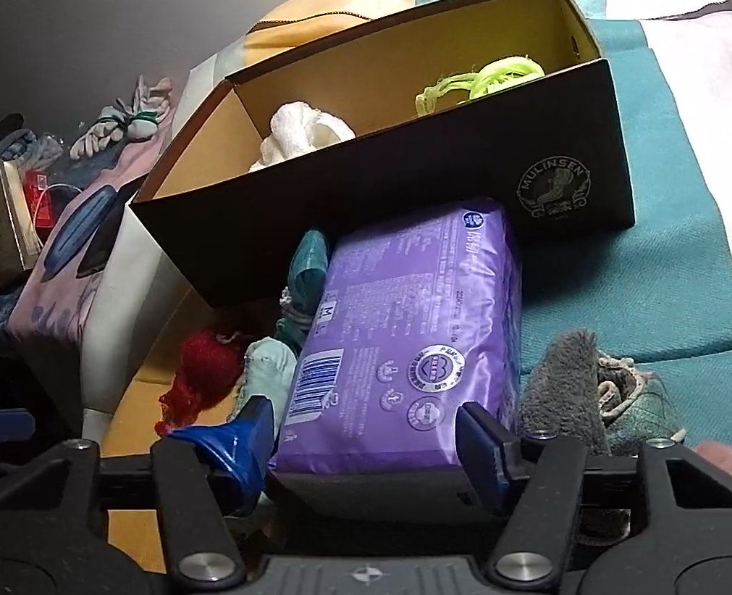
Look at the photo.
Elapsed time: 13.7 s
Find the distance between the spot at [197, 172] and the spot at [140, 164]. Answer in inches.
approx. 14.8 inches
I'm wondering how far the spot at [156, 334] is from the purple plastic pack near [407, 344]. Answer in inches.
approx. 12.8 inches
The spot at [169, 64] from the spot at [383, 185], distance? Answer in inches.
approx. 28.1 inches
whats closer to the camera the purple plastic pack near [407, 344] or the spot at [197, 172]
the purple plastic pack near [407, 344]
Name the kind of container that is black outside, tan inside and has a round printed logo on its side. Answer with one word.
Box
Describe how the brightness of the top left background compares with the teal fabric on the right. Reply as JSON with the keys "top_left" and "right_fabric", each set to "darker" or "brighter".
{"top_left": "darker", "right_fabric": "brighter"}
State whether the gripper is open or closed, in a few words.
The gripper is open.
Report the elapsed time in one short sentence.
The elapsed time is 13.7 s.
